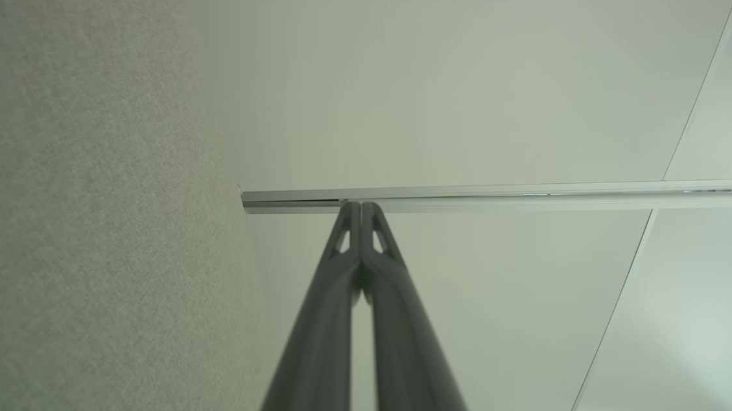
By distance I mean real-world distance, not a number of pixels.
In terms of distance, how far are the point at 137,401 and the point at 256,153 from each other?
55.0cm

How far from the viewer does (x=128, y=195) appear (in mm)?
208

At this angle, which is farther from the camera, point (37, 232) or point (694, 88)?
point (694, 88)

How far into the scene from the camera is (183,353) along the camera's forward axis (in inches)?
10.36

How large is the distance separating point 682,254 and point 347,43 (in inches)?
36.76

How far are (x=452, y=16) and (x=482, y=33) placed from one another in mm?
66

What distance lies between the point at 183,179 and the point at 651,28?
84.3 cm

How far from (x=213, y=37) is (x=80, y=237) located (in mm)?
550

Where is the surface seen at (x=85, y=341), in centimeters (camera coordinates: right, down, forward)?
(-15.5, 7.6, 17.4)

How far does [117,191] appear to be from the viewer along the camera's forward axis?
19.8 centimetres

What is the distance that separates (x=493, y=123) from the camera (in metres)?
0.670

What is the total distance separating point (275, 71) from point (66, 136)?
50.8cm

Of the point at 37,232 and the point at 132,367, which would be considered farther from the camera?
the point at 132,367

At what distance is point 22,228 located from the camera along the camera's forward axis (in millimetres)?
141

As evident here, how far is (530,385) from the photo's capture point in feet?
3.345

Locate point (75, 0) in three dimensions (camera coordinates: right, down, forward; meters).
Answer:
(-0.164, -0.116, 0.166)

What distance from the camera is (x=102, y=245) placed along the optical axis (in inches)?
7.33

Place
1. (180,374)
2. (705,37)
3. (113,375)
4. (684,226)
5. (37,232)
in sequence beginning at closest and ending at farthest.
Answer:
(37,232)
(113,375)
(180,374)
(705,37)
(684,226)

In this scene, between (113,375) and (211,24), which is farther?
(211,24)

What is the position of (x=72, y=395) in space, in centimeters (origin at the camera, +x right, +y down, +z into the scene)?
(-15.5, 10.1, 16.5)

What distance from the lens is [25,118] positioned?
14.1 centimetres

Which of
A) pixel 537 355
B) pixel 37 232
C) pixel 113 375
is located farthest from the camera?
pixel 537 355

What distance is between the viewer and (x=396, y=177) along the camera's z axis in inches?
28.74
